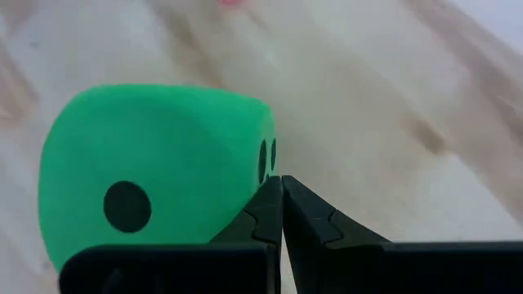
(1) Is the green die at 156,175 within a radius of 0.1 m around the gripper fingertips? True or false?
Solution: True
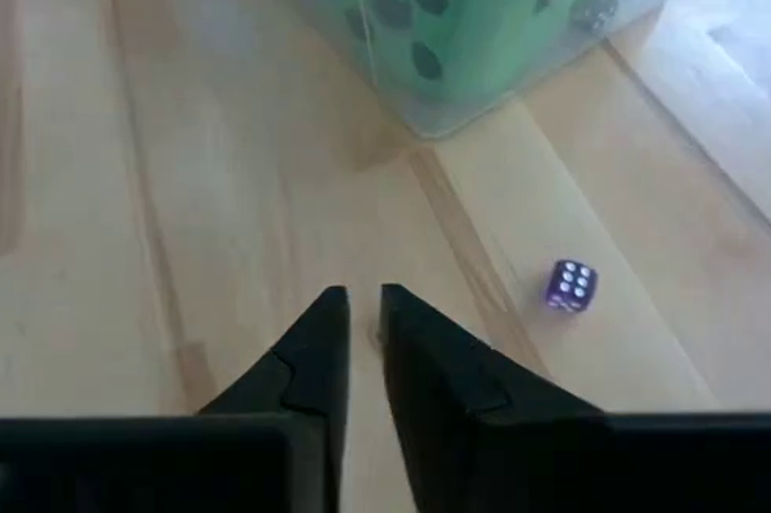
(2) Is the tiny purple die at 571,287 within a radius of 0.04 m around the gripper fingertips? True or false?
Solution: False
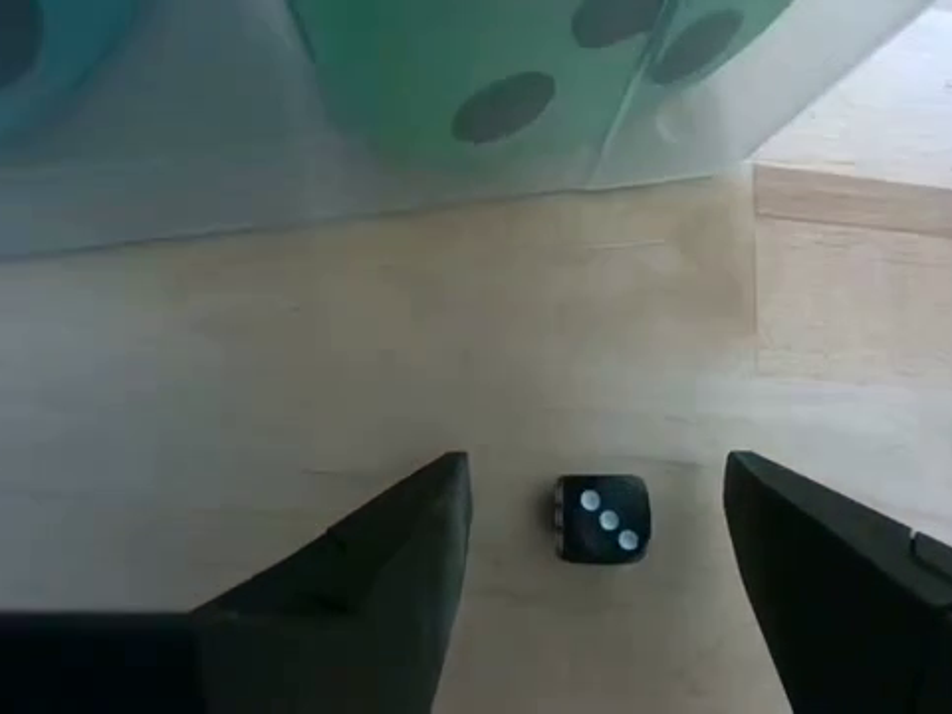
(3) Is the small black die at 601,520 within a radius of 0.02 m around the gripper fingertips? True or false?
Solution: True
